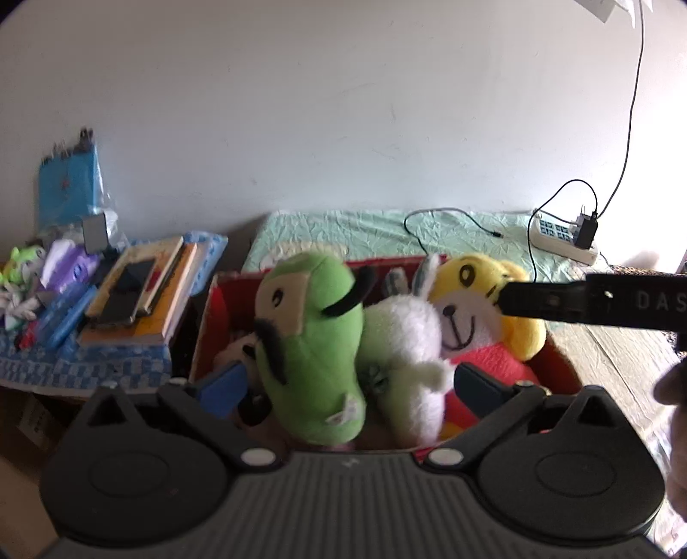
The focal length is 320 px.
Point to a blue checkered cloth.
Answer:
[85,365]

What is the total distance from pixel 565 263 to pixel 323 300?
577mm

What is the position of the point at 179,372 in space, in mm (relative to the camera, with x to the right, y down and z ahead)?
(-241, 120, 380)

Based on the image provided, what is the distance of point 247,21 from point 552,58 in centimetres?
63.6

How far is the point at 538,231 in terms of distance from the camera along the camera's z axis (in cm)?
58.6

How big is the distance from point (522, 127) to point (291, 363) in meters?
0.699

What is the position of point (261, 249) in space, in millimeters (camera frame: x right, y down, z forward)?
(-171, -64, 561)

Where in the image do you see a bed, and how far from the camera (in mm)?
(366, 229), 624 mm

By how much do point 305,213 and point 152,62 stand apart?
19.48 inches

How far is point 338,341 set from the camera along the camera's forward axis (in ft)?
0.590

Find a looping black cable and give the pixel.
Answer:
[447,209]

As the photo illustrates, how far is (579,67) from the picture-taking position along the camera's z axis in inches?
18.43

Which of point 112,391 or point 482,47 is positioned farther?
point 482,47

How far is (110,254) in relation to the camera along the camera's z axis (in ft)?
1.796

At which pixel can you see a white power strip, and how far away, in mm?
(558,237), 570 mm

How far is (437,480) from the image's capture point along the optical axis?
2.06 inches

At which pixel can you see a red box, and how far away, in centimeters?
(207,317), 24.1 centimeters

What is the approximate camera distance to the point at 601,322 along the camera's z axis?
101 mm

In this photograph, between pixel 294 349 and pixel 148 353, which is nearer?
pixel 294 349

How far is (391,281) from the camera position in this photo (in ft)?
0.968

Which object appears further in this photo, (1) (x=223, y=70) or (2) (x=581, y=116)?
(2) (x=581, y=116)

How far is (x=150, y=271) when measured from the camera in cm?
46.1
